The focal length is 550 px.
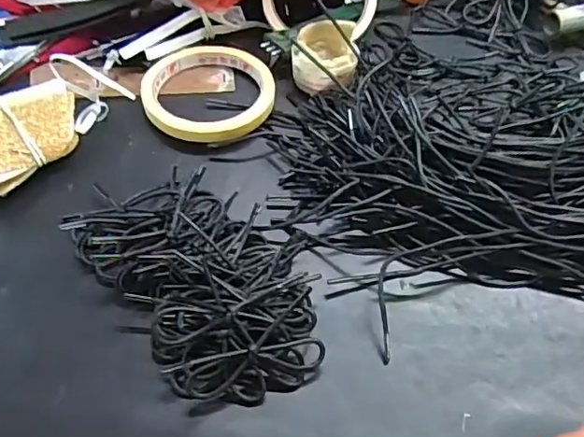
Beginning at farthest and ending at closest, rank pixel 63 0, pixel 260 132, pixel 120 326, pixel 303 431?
pixel 63 0 > pixel 260 132 > pixel 120 326 > pixel 303 431

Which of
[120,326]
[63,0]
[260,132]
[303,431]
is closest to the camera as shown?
[303,431]

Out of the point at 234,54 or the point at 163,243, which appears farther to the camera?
the point at 234,54

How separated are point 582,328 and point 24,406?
0.313 m

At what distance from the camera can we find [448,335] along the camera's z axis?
0.313m

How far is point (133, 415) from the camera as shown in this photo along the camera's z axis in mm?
280

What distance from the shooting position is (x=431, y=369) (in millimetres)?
300

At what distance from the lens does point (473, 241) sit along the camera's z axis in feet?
1.081

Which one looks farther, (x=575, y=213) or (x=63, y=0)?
(x=63, y=0)

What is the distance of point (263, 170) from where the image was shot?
38.1cm

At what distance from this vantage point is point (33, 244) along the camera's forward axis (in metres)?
0.336

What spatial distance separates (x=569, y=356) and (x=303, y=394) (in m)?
0.156

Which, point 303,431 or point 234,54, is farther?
point 234,54

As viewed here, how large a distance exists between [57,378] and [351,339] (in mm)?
159

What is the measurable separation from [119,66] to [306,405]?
0.279 metres

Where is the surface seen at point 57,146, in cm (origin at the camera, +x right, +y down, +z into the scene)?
(-15.2, -4.7, 36.2)

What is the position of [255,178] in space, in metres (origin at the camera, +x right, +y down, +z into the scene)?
(-0.025, -0.027, 0.377)

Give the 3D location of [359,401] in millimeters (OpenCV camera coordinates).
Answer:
(36, 98, 287)

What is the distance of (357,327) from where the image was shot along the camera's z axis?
313 millimetres

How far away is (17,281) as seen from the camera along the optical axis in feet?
1.055

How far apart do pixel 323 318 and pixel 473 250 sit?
10.1 cm

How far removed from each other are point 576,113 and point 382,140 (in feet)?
0.492

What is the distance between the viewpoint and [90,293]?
31.8 cm
